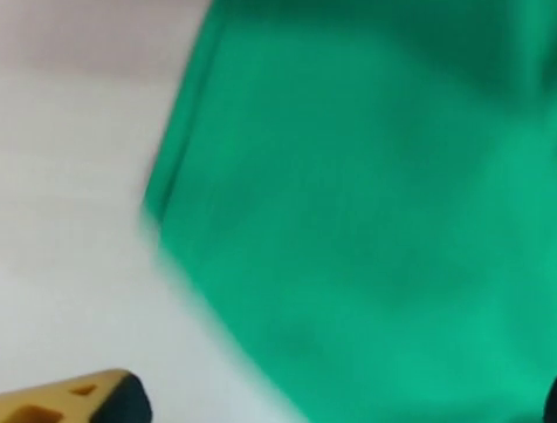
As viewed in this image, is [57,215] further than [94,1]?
Yes

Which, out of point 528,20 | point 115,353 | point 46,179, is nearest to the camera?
point 528,20

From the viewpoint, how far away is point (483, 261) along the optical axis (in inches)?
7.14

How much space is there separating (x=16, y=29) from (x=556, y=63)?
21.1 cm

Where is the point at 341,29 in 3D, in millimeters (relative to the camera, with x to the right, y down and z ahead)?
(21, -61, 159)

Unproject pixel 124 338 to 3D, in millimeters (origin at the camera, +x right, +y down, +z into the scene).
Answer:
(-68, 55, 201)

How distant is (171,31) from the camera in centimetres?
16.2

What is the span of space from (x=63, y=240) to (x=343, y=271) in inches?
4.50

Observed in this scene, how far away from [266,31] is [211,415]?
0.545ft

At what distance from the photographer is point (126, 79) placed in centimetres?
16.8

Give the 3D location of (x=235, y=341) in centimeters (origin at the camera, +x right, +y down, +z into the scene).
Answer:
(-1.8, 5.3, 19.8)

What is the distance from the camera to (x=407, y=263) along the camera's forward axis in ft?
0.599

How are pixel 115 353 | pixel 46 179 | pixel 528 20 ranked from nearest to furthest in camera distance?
pixel 528 20
pixel 46 179
pixel 115 353

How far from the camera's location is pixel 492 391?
0.653 feet

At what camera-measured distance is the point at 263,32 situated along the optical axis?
16.1 cm

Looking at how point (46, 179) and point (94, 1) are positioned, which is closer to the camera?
point (94, 1)

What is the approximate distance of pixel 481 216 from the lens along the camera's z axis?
17.6 centimetres

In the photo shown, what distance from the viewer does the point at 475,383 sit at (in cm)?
19.8

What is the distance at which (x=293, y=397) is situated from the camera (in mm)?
206

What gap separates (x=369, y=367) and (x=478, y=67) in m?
0.127

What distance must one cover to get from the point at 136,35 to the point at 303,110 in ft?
0.220

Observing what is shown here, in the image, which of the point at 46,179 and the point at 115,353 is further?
the point at 115,353

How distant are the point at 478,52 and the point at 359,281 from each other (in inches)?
3.78
